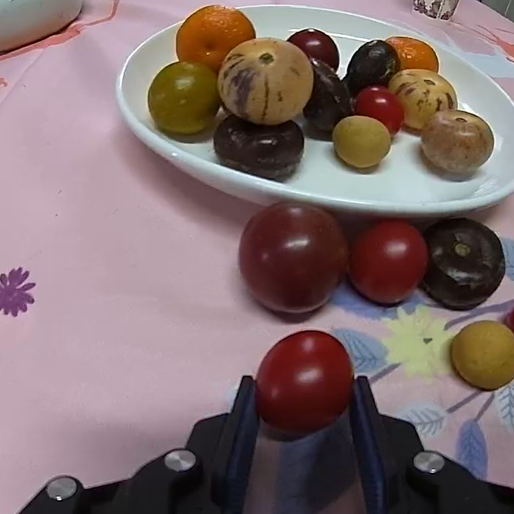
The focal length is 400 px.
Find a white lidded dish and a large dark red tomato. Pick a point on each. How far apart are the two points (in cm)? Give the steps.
White lidded dish: at (28, 4), depth ≈ 25.8 cm
Large dark red tomato: at (291, 257), depth ≈ 13.0 cm
Offset in the image plane ≈ 39.7 cm
Depth offset = 25.8 - 13.0 = 12.8 cm
Total distance = √(offset in the image plane² + depth offset²) = √(39.7² + 12.8²) = 41.7 cm
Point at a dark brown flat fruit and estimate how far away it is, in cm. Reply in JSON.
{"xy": [463, 263], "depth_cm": 15.4}
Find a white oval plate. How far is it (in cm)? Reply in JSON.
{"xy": [432, 192], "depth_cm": 19.6}
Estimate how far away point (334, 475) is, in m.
0.12
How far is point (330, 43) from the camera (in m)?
0.22
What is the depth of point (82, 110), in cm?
21.4
